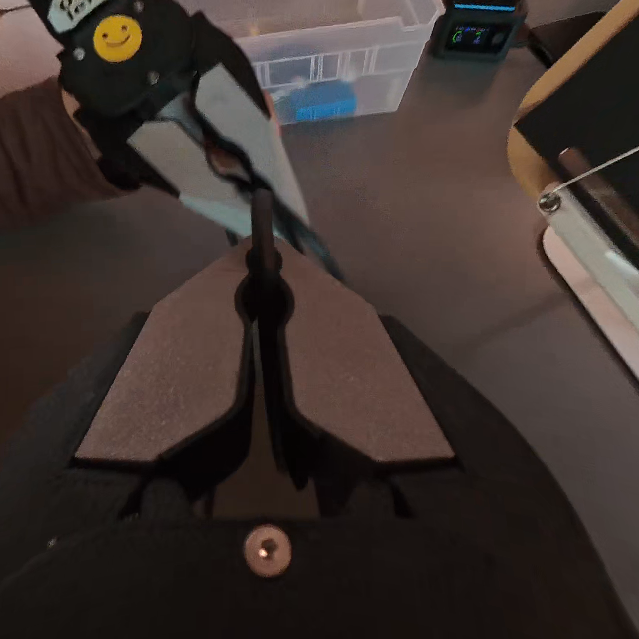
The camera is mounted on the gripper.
Q1. depth from camera for the point at column 200, row 421
[centimetres] A rough figure will do.
A1. 7 centimetres.

Q2. Given 6 centimetres, is the point at column 356, row 363 nearer the camera than that? (Y/N)
A2. N.

Q3. Let me know whether the point at column 353, row 362 is farther from the camera than 5 centimetres. (Y/N)
A3. Y.

